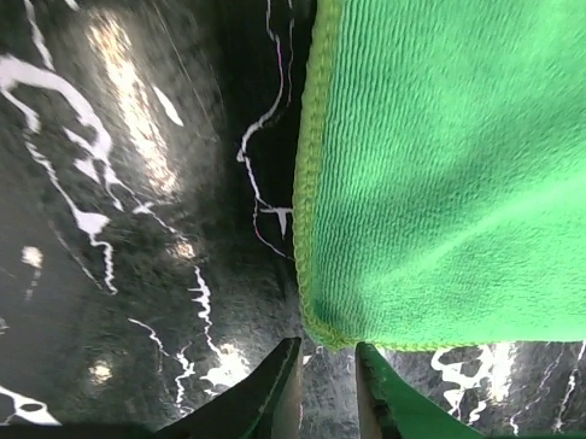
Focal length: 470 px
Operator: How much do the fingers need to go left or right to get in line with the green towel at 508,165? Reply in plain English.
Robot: 4.8 centimetres to the right to line up with the green towel at 508,165.
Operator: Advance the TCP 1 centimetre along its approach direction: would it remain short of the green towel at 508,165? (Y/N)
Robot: Y
